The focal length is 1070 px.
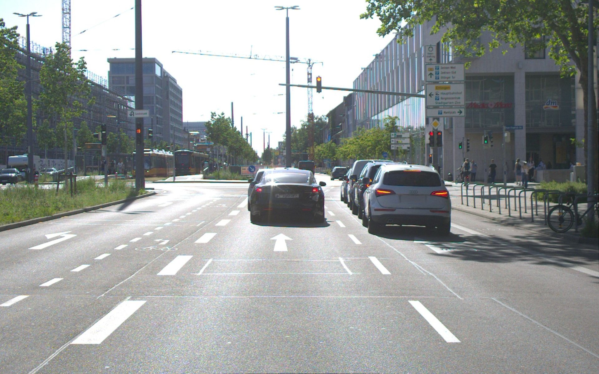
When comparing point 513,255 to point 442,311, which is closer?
point 442,311

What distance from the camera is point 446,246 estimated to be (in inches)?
820

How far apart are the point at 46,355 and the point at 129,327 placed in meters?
1.53

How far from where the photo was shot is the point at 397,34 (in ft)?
106

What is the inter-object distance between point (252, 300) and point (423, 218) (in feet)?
40.6

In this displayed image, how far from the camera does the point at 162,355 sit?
869 centimetres

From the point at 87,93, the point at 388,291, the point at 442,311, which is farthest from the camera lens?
the point at 87,93

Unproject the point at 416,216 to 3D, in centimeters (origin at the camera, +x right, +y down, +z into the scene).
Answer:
(267, 74, 2406)

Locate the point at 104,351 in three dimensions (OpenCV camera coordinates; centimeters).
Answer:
(-160, 138, 886)

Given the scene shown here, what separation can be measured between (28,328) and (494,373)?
177 inches

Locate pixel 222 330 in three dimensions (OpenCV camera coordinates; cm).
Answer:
(-70, 136, 992)

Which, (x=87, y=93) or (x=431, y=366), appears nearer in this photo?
(x=431, y=366)

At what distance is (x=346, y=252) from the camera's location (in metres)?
18.9

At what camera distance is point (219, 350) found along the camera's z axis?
349 inches

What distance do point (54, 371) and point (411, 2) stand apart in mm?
25225

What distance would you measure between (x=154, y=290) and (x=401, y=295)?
10.0 feet

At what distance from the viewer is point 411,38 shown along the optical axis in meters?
32.7

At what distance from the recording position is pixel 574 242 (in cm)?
2338

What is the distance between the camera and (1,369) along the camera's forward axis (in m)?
8.01

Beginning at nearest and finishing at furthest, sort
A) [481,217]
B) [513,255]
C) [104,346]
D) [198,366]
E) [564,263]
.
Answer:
[198,366], [104,346], [564,263], [513,255], [481,217]

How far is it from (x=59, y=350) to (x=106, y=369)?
91 cm

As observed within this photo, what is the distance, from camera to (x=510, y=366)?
825cm

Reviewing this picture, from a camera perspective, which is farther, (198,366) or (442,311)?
(442,311)
